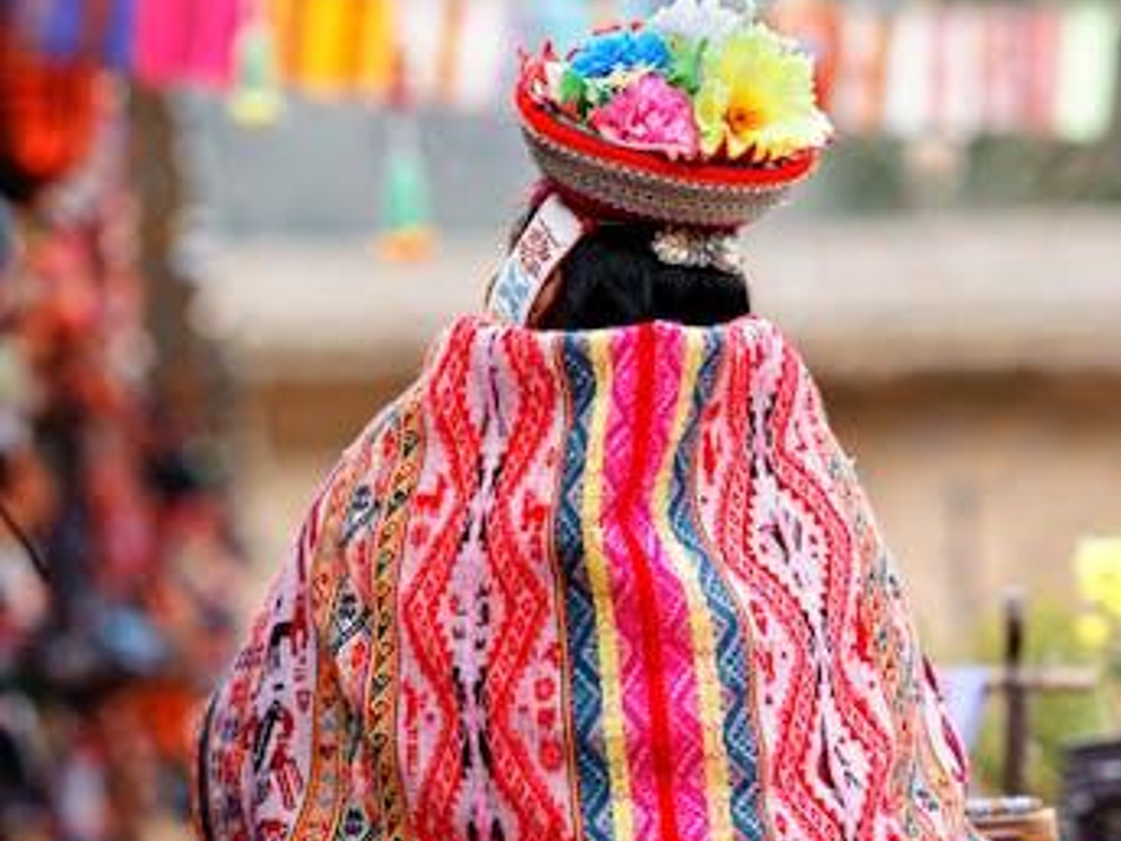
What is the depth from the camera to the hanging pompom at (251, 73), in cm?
1517.2
